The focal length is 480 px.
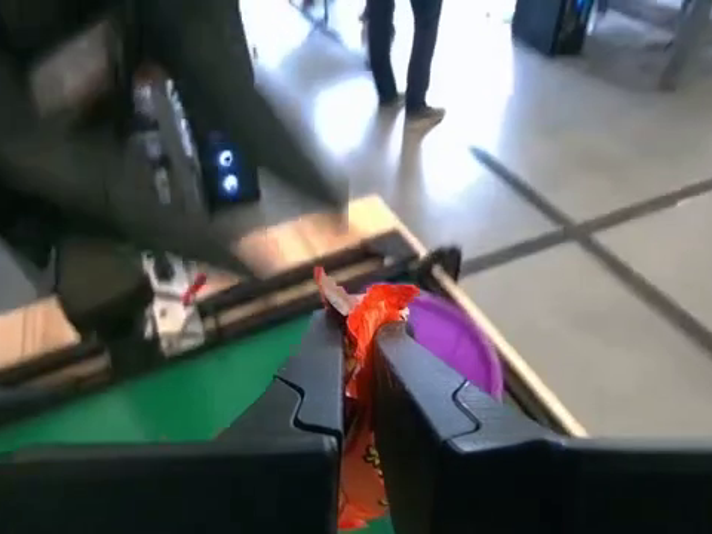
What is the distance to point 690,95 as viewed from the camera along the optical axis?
9.364ft

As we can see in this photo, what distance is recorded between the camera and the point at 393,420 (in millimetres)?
81

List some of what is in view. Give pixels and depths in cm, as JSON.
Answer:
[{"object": "orange candy", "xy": [373, 321], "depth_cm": 10.1}]

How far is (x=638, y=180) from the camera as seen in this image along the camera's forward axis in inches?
89.78

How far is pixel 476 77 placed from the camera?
3.173 m

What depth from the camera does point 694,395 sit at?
1.474m

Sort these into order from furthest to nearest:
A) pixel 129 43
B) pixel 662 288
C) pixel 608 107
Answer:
pixel 608 107 → pixel 662 288 → pixel 129 43

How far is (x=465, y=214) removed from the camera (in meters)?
2.131

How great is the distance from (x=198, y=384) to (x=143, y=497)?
21.56 inches

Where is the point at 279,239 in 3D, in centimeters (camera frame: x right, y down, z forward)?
(-11.5, -4.1, 71.8)

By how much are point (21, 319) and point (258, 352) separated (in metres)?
0.335

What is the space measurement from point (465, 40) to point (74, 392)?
12.468ft

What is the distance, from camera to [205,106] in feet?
0.393

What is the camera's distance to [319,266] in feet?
2.155

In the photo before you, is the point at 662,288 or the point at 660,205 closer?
the point at 662,288

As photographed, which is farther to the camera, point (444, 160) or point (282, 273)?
point (444, 160)

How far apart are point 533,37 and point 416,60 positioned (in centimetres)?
139.2

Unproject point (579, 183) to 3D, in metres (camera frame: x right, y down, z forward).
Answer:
(1.017, -0.384, 2.278)
